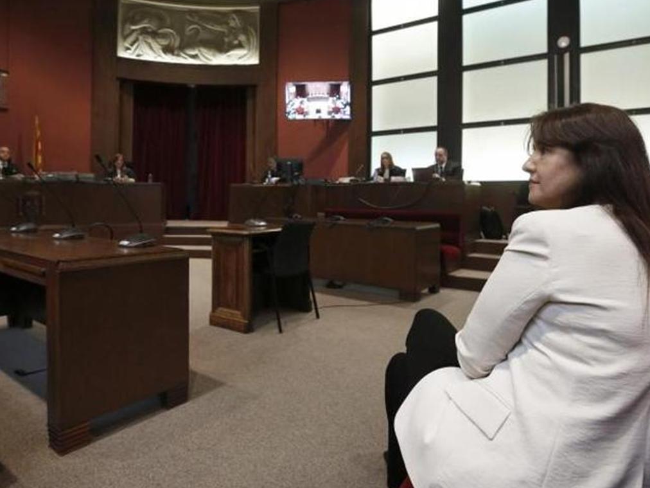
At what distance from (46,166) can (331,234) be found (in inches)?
217

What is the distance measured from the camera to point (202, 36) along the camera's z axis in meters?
8.99

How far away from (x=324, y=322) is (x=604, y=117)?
299cm

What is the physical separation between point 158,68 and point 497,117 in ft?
19.1

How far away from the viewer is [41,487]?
1567 mm

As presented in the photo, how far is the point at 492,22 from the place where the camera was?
703 cm

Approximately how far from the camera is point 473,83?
7.21 meters

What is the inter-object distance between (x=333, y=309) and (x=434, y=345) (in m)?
2.93

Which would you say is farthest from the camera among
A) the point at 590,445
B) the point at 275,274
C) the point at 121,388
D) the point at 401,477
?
the point at 275,274

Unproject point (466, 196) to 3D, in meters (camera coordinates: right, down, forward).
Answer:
(1.57, -0.53, 5.38)

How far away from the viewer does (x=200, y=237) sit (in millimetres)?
7478

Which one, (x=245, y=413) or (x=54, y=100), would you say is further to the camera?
(x=54, y=100)

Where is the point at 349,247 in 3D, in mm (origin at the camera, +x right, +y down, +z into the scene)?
(233, 31, 4700)

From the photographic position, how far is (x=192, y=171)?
959cm

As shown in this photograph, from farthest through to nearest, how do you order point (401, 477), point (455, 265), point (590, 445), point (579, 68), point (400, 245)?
point (579, 68) → point (455, 265) → point (400, 245) → point (401, 477) → point (590, 445)

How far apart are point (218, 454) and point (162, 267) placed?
77 cm

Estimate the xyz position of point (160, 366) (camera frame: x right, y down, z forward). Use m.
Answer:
(-0.69, 0.51, 2.07)

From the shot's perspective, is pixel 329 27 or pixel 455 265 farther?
pixel 329 27

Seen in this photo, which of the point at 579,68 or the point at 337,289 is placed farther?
the point at 579,68

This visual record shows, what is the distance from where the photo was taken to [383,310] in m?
4.07

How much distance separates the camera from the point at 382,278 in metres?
4.47

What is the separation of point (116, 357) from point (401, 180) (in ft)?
14.5

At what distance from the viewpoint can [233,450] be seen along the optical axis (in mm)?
1807
